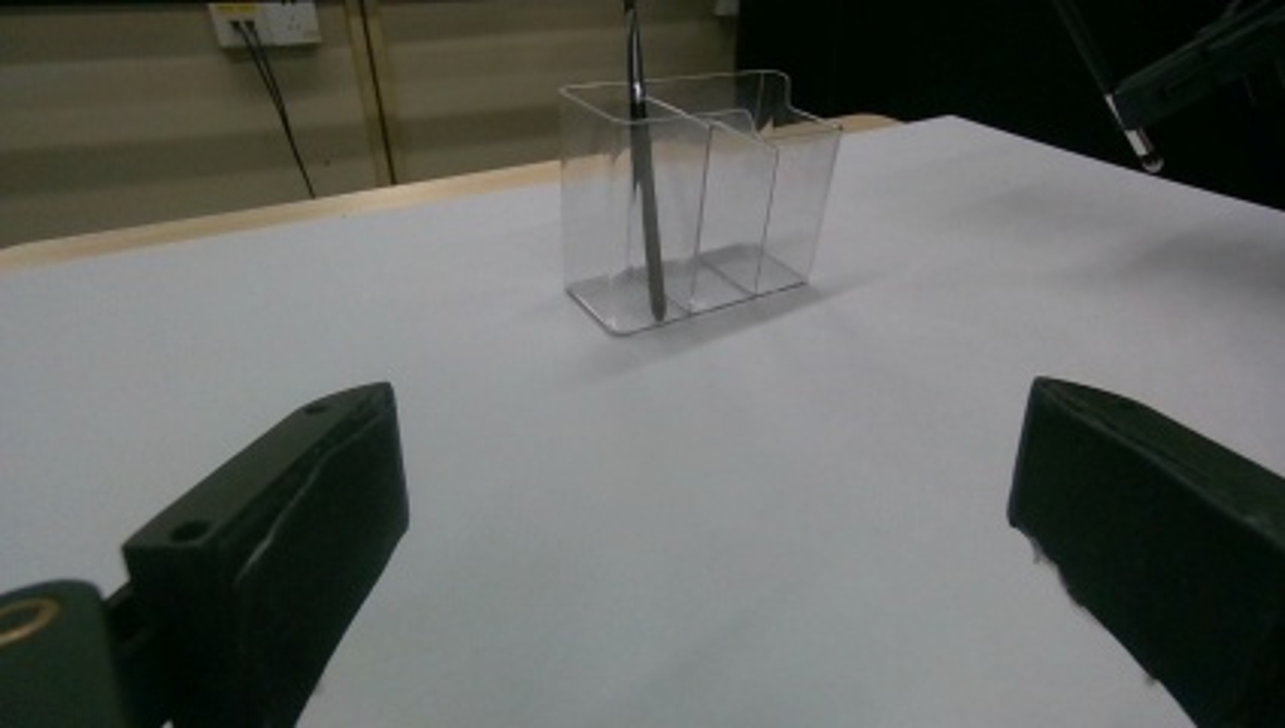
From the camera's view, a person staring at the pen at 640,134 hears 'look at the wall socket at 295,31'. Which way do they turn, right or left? Left.
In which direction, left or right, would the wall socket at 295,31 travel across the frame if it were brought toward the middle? Right.
